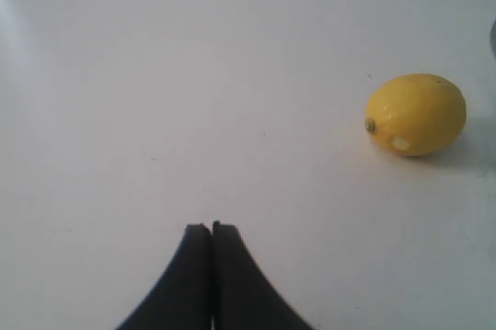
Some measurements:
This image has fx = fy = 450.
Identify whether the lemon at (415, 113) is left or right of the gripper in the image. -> Right, judging by the image.
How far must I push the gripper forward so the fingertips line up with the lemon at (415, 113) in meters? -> Close to 0.172 m.
